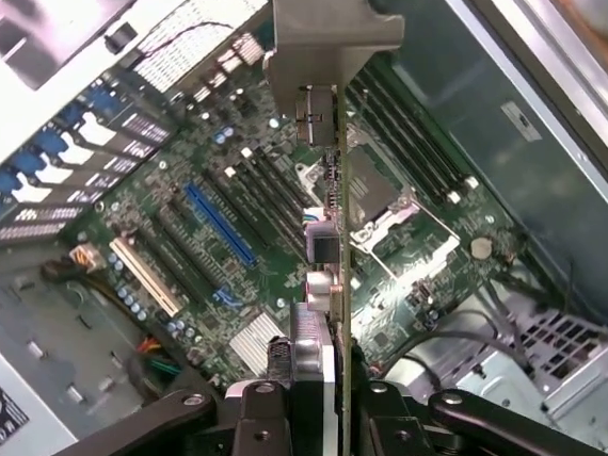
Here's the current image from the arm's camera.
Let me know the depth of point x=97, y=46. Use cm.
22.6cm
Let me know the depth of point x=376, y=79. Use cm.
37.4cm
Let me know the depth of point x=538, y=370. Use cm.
34.1cm
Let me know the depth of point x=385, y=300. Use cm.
38.6cm
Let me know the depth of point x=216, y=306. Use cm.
38.4cm
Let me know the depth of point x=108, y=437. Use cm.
8.3cm
